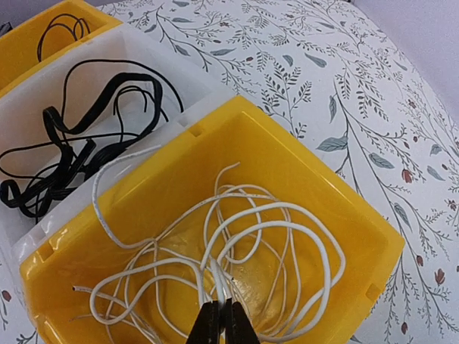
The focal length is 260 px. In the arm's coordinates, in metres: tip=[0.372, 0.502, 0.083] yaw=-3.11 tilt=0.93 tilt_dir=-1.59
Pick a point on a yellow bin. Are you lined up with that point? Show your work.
Yellow bin: pixel (176, 178)
Going straight down, the gripper lands at: (221, 311)
Offset right in the image ≈ -0.020 m
Offset up in the image ≈ 0.063 m
Image right, in the arm's axes = (cos(yaw), sin(yaw)) = (cos(-3.11), sin(-3.11)) = (-1.000, -0.032)
Image up, in the arm's axes = (-sin(yaw), cos(yaw)) = (0.032, -1.000)
Move = offset right × image right + offset up × image up = -0.020 × (-1.000, -0.032) + 0.063 × (0.032, -1.000) = (0.022, -0.062) m
Goal = tip + move = (0.372, 0.502) + (0.022, -0.062) = (0.394, 0.440) m
Length of the move = √(0.022² + (-0.062)²) = 0.066 m
Lined up (within 0.02 m)? 0.066 ≥ 0.02, so no
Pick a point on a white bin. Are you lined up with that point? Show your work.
White bin: pixel (12, 124)
Going straight down, the gripper lands at: (221, 311)
Offset right in the image ≈ -0.149 m
Offset up in the image ≈ 0.109 m
Image right, in the arm's axes = (cos(yaw), sin(yaw)) = (cos(-3.11), sin(-3.11)) = (-1.000, -0.032)
Image up, in the arm's axes = (-sin(yaw), cos(yaw)) = (0.032, -1.000)
Move = offset right × image right + offset up × image up = -0.149 × (-1.000, -0.032) + 0.109 × (0.032, -1.000) = (0.152, -0.104) m
Goal = tip + move = (0.372, 0.502) + (0.152, -0.104) = (0.524, 0.398) m
Length of the move = √(0.152² + (-0.104)²) = 0.184 m
Lined up (within 0.02 m)? 0.184 ≥ 0.02, so no
